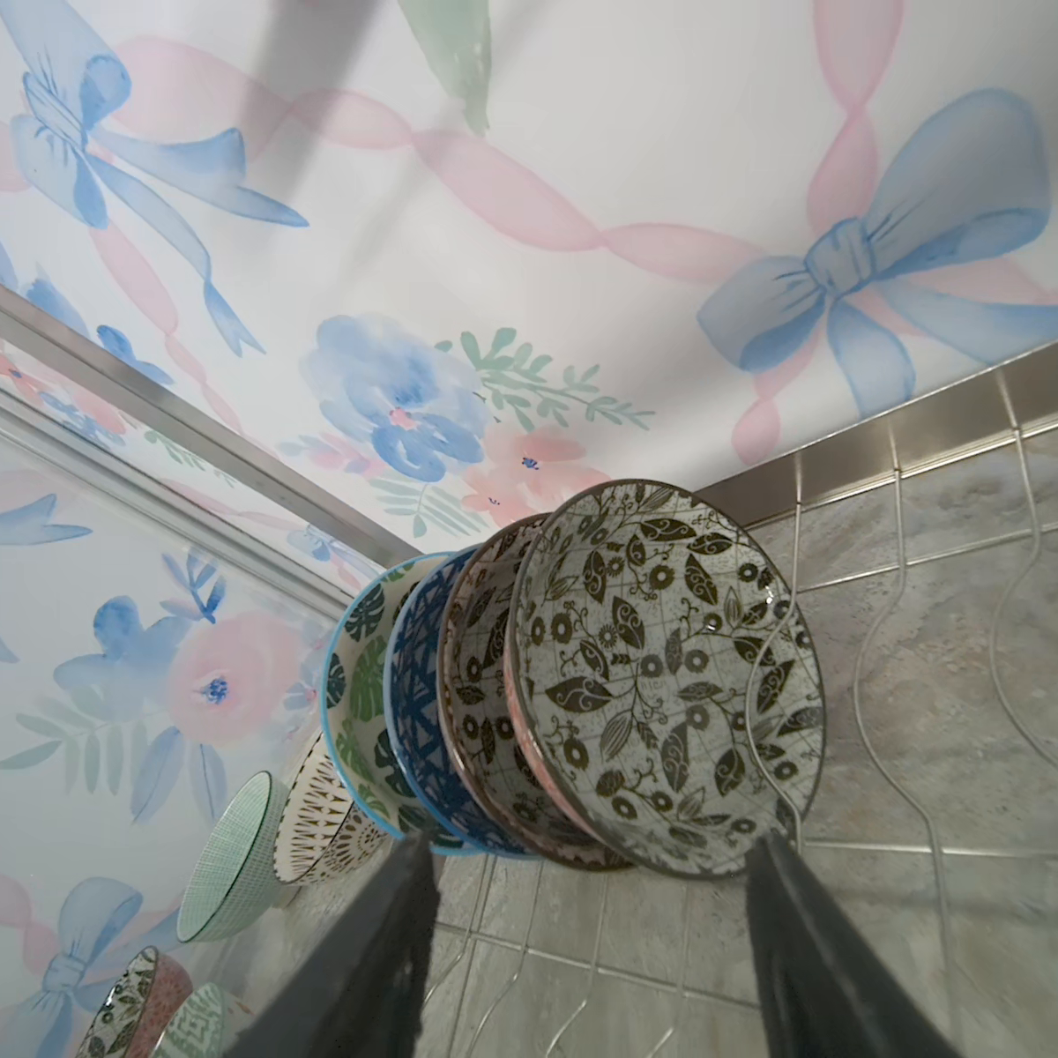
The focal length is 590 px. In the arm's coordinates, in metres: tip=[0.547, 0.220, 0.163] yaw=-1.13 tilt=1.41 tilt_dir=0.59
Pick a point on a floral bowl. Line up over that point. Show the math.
Floral bowl: pixel (661, 677)
Spot straight below the gripper: (938, 1046)
Offset right in the image ≈ -0.038 m
Offset up in the image ≈ 0.103 m
Image right, in the arm's axes = (cos(yaw), sin(yaw)) = (cos(-1.13), sin(-1.13)) = (0.427, -0.904)
Image up, in the arm's axes = (-sin(yaw), cos(yaw)) = (0.904, 0.427)
Move = offset right × image right + offset up × image up = -0.038 × (0.427, -0.904) + 0.103 × (0.904, 0.427) = (0.077, 0.078) m
Target = tip + move = (0.547, 0.220) + (0.077, 0.078) = (0.624, 0.298) m
Distance to move = √(0.077² + 0.078²) = 0.110 m
Lined up before moving (within 0.02 m)? 0.110 ≥ 0.02, so no
